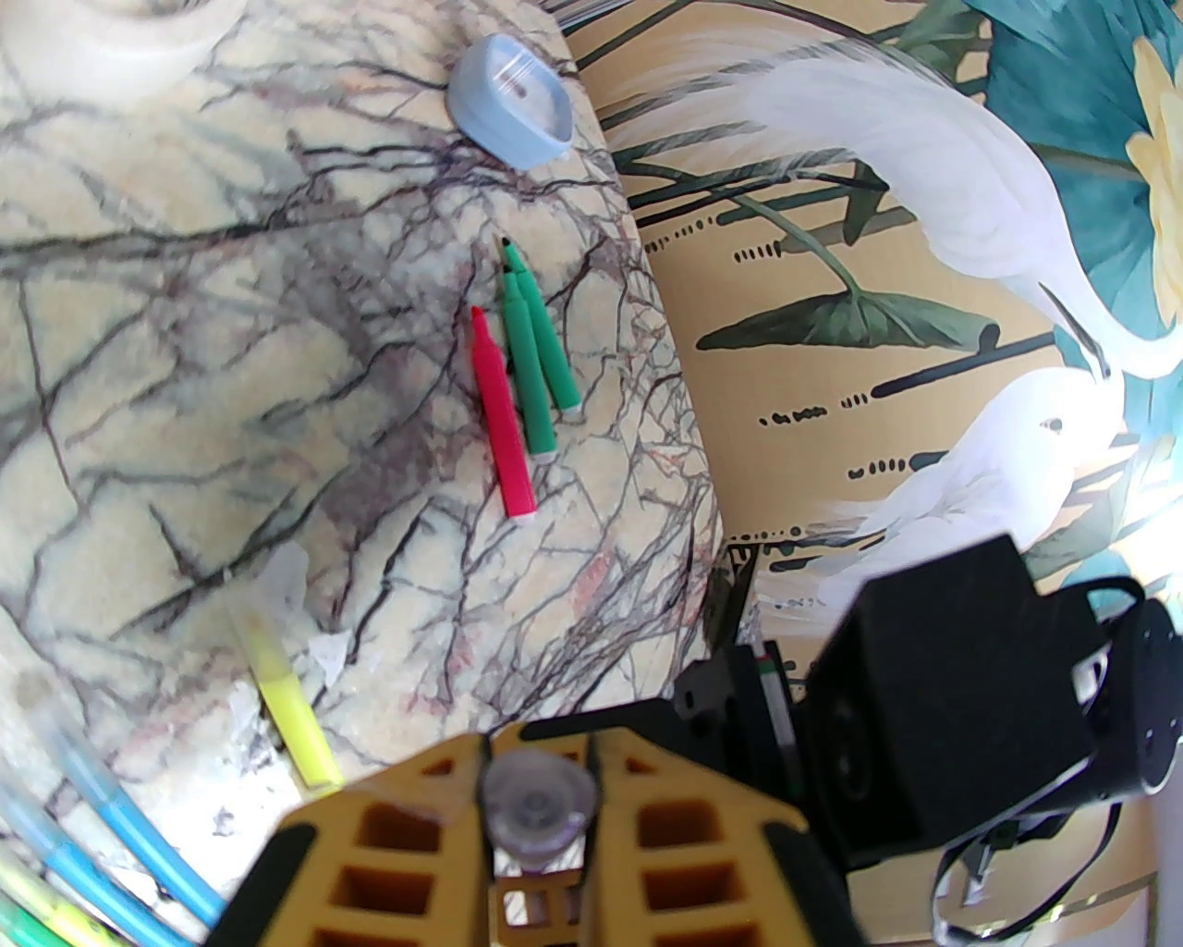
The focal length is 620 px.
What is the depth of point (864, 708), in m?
0.074
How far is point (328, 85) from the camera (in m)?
0.265
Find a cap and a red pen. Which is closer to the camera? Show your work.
Cap: pixel (538, 807), depth ≈ 6.7 cm
Red pen: pixel (501, 426), depth ≈ 33.1 cm
Compare the depths: 6.7 < 33.1
Closer to the camera: cap
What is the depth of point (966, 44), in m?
0.405
